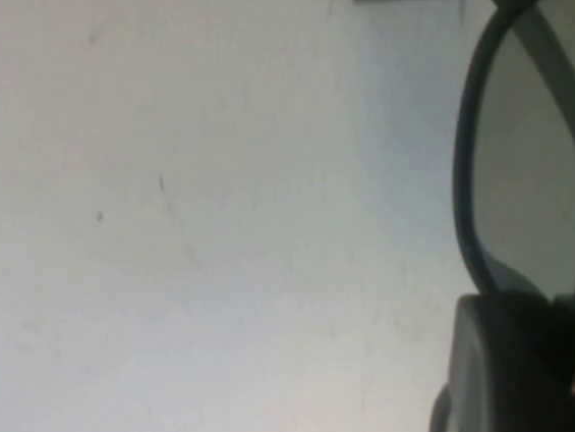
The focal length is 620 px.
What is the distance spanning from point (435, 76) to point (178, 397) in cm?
16.1

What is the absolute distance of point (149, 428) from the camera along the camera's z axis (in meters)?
0.257

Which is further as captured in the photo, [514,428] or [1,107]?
[1,107]

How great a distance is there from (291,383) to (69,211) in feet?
0.362

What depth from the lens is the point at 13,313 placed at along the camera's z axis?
245 millimetres

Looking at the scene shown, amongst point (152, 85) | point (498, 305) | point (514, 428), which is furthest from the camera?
point (152, 85)

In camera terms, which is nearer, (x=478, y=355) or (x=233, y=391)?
(x=478, y=355)

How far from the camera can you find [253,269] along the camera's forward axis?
23.9 cm

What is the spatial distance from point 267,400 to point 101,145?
4.75 inches

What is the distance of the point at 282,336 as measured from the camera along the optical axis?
246 mm

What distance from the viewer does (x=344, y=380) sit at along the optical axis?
25.0 centimetres

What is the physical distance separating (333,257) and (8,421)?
15.1 centimetres

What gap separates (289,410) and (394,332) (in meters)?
0.054

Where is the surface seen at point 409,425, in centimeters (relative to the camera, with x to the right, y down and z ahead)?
(5.0, 8.6, 25.3)

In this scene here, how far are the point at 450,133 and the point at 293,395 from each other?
0.121 m

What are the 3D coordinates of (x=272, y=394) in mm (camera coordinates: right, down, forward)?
(-6, 73, 252)

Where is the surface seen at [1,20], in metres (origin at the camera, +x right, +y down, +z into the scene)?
(-0.099, -0.068, 0.219)

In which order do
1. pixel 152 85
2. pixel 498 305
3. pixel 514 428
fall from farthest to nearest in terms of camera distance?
pixel 152 85 → pixel 498 305 → pixel 514 428

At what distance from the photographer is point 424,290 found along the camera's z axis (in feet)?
0.789

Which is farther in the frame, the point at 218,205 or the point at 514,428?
the point at 218,205

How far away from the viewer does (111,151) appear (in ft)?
0.750

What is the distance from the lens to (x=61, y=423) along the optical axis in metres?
0.257

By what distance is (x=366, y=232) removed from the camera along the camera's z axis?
235mm
